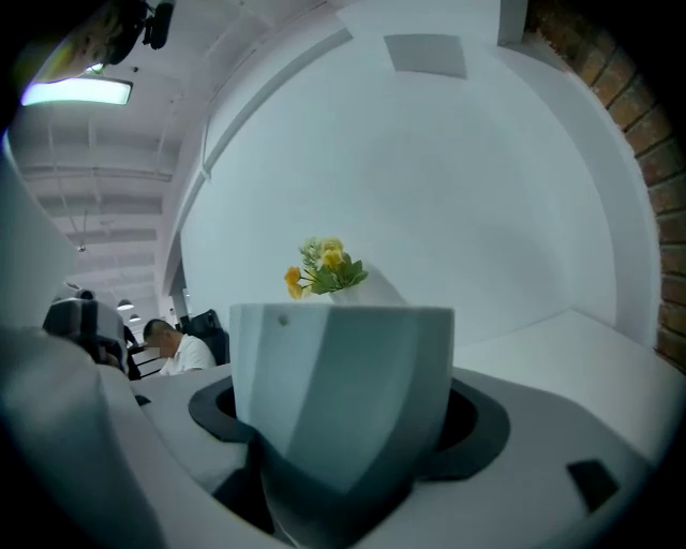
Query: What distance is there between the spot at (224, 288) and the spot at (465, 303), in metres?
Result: 1.088 metres.
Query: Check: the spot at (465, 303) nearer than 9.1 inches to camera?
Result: No.
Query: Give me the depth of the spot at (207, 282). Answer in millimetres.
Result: 943 millimetres.
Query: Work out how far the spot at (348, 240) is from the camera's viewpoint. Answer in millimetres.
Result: 438 millimetres.
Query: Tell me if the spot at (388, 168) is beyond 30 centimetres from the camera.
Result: Yes.
